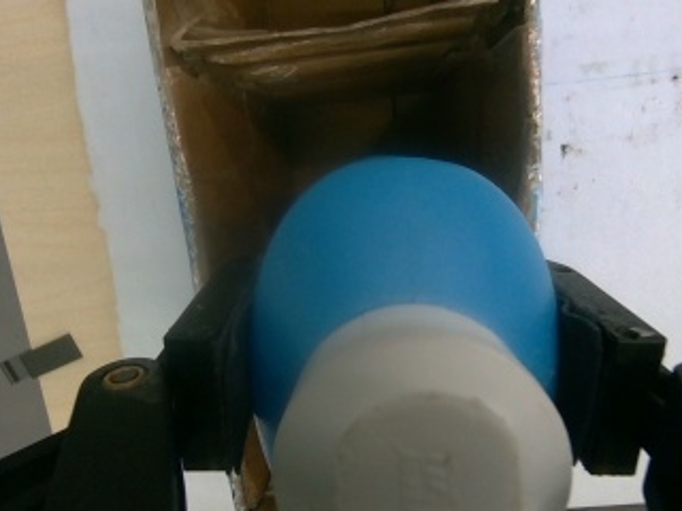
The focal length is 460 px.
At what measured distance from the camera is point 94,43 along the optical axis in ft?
0.964

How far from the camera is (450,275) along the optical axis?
8.0 cm

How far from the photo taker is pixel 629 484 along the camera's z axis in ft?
1.072

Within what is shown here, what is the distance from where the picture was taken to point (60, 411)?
358 millimetres

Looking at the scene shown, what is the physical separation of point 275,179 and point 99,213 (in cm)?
15.2

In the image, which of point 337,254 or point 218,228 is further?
point 218,228

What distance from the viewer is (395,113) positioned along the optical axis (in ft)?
0.937

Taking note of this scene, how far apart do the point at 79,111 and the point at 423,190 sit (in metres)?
0.301

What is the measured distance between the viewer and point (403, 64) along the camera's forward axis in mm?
191

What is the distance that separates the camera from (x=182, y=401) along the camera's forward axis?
0.078 metres

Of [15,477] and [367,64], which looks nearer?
[15,477]

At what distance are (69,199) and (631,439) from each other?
34.7 centimetres

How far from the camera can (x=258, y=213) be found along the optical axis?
0.664 ft

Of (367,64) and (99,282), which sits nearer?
(367,64)

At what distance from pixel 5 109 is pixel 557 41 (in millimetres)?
361

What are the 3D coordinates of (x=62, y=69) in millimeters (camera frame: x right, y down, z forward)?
(-182, -122, 303)

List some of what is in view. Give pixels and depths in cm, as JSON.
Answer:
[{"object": "blue bottle", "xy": [406, 256], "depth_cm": 8.1}, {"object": "white cap", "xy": [420, 416], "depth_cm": 5.6}]

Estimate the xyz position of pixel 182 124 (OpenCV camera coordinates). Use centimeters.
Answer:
(-4.6, -3.8, 13.4)
